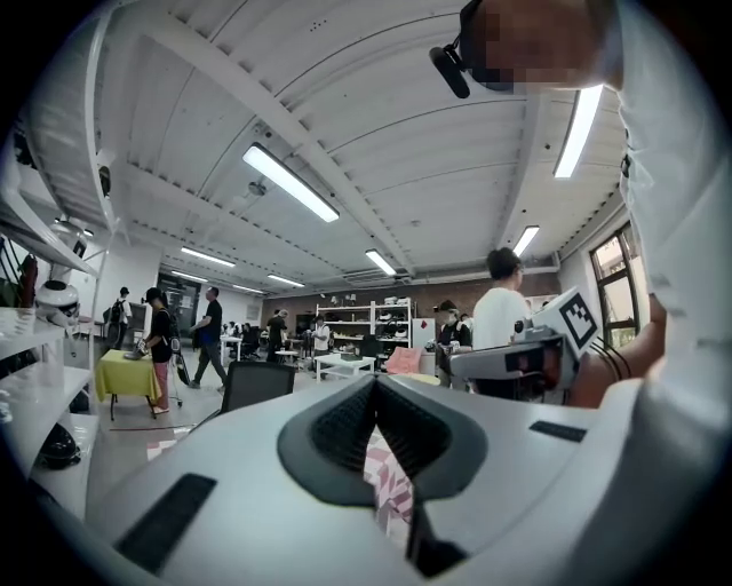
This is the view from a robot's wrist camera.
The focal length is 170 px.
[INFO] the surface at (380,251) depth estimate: 368 cm
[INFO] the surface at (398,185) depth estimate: 189 cm
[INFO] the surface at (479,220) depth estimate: 236 cm
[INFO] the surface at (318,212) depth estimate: 185 cm
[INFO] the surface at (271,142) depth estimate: 123 cm
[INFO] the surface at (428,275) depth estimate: 441 cm
